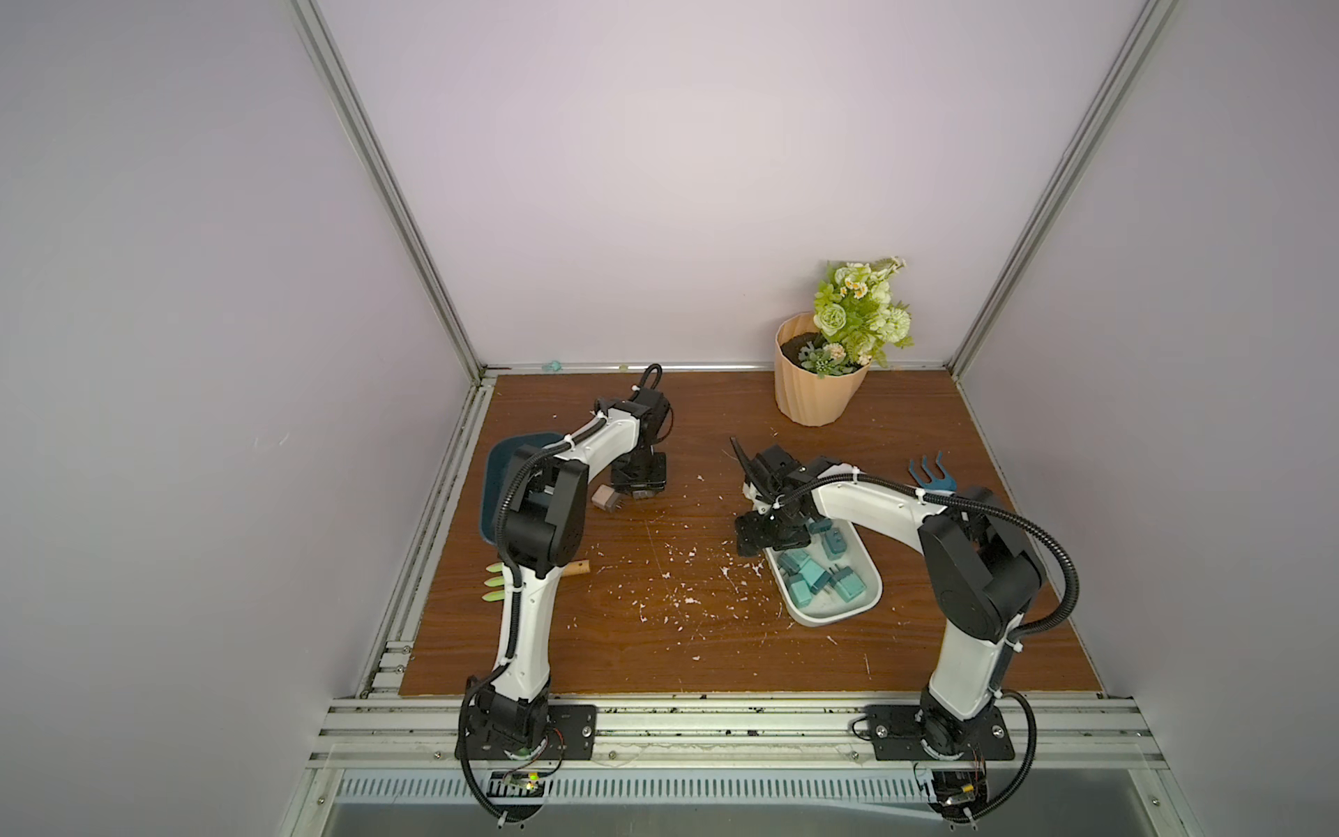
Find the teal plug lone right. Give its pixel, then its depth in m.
(834, 544), 0.891 m
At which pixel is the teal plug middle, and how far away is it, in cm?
(814, 576), 87.0 cm
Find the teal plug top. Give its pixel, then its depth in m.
(800, 592), 0.842 m
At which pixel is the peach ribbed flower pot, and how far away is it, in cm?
(805, 396), 103.4 cm
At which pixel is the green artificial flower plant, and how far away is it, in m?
(856, 312), 0.943 m
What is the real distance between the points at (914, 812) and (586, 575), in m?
0.591
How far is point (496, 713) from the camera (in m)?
0.653
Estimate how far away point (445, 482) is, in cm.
108.2
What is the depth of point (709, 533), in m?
0.969
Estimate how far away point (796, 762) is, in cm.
73.0
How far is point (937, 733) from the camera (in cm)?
65.4
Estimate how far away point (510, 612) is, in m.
0.613
